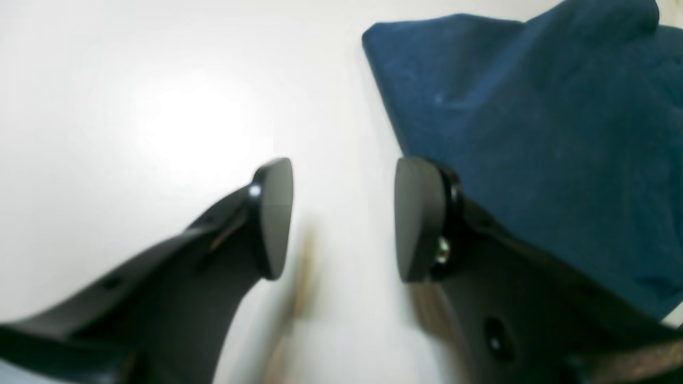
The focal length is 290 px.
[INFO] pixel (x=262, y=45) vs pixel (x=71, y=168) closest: pixel (x=71, y=168)
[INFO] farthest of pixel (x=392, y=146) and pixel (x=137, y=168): pixel (x=392, y=146)
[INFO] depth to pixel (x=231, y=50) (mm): 141
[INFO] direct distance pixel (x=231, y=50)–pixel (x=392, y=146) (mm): 93
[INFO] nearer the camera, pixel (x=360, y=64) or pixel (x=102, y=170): pixel (x=102, y=170)
